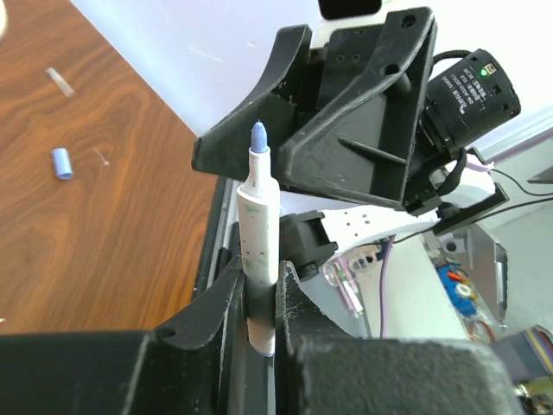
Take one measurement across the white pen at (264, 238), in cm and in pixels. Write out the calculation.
Real span ≈ 1.2 cm
Edge pixels: (240, 238), (278, 238)
Span in pixels = 278 - 240 = 38 px
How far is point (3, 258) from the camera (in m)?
0.26
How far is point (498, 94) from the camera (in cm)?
22.3
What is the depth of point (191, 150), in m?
0.58
